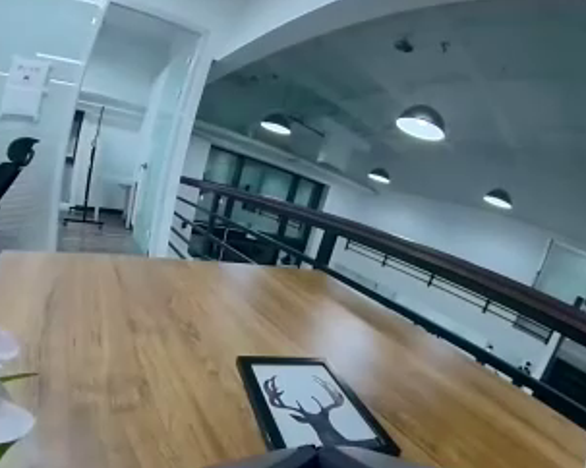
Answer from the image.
Question: Please estimate how far the spot at pixel <341, 149> lies from the spot at pixel <287, 306>. Answer in metres.
Answer: Around 5.50 metres

Question: Please estimate how far the spot at pixel <490, 122> lies from the spot at pixel <530, 86>. Answer in metres.
Answer: Around 1.09 metres

Question: Please estimate how far the spot at pixel <225, 269> lies from the spot at pixel <397, 184>. Answer in metres.
Answer: Around 5.47 metres

Question: Distance of the spot at pixel <397, 184> from the lens, in metres?
Answer: Around 5.69 metres

Question: Need to know if the spot at pixel <414, 356> is further from the camera than the spot at pixel <341, 149>. Yes or no?
Answer: No

Question: What depth does the camera see the spot at pixel <225, 269> at, in metres?
Answer: Around 0.81 metres

Question: What depth does the camera see the spot at pixel <530, 86> at, in metres?
Answer: Around 2.72 metres

